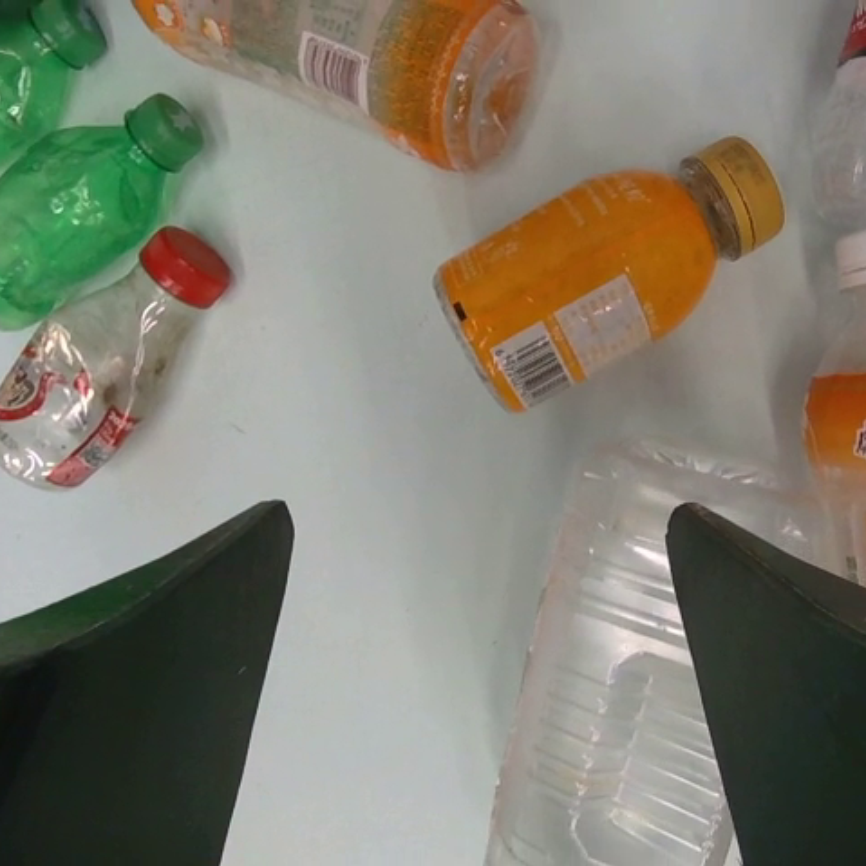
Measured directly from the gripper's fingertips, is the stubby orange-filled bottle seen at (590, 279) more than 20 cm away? no
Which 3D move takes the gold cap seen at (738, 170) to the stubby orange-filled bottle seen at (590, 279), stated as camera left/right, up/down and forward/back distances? left: 5.0 cm / down: 3.8 cm / back: 0.5 cm
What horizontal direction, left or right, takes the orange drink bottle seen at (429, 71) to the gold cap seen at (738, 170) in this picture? right
